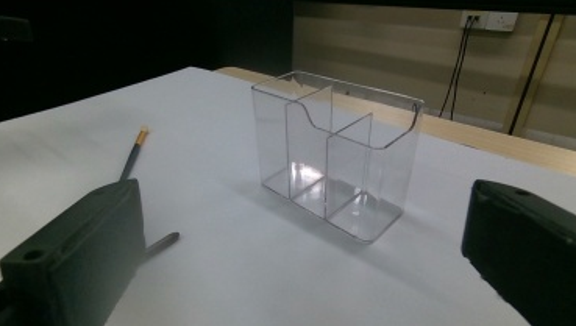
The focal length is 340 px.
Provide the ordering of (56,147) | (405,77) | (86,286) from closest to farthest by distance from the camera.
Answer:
(86,286), (56,147), (405,77)

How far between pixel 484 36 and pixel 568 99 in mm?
354

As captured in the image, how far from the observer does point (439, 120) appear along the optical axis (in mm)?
496

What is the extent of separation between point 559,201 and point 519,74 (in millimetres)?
1189

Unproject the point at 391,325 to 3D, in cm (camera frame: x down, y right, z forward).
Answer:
(9.9, 6.2, 20.7)

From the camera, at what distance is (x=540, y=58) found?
121.3cm

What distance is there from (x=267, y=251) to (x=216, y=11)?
3.378 feet

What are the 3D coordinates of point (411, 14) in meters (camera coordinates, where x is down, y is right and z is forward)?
(-0.596, 0.493, 1.395)

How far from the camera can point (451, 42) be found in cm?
134.1

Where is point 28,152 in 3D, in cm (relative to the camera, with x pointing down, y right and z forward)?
(-1.4, -33.0, 41.3)

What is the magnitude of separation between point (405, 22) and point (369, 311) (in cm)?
144.6

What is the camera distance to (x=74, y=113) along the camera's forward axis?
1.699 ft

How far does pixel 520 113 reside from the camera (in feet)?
4.349

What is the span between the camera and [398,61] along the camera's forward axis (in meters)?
1.514

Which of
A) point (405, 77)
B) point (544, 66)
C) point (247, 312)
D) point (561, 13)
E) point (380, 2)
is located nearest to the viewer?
point (247, 312)

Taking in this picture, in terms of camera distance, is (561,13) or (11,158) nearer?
(11,158)

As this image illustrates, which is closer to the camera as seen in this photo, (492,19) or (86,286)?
(86,286)

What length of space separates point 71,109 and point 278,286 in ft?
1.600

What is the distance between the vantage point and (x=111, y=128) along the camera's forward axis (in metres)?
0.465

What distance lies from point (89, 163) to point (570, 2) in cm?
106.2

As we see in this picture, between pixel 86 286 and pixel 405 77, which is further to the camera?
pixel 405 77

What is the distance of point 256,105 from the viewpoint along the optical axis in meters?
0.289

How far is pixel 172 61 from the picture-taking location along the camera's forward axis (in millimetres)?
1028
